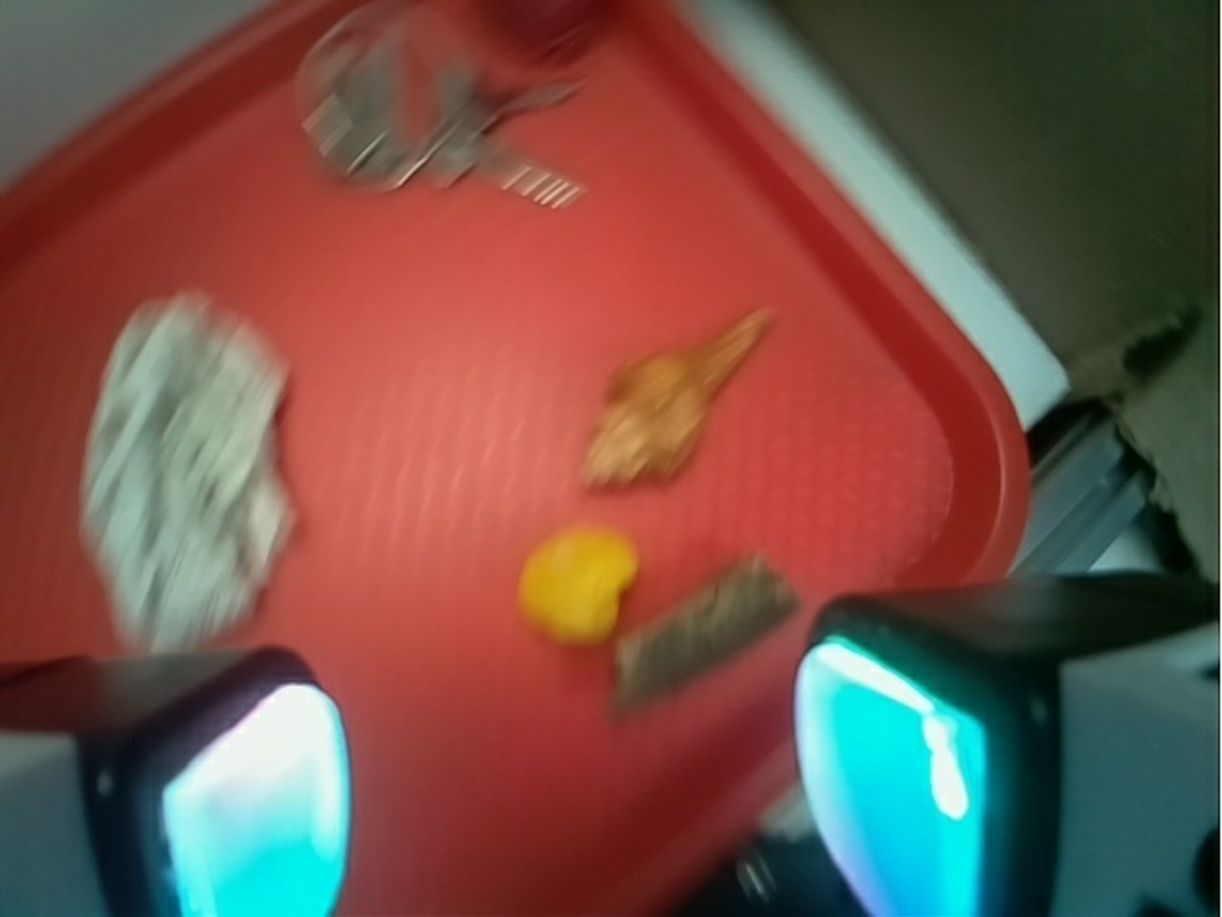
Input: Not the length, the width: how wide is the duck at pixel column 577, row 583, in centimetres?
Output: Just about 2.8 centimetres.
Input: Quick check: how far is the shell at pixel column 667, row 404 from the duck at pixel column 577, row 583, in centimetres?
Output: My estimate is 5.6 centimetres.
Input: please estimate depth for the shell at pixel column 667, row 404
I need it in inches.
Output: Somewhere near 7.1 inches.
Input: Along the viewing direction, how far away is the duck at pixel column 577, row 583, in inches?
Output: I'd say 6.8 inches.
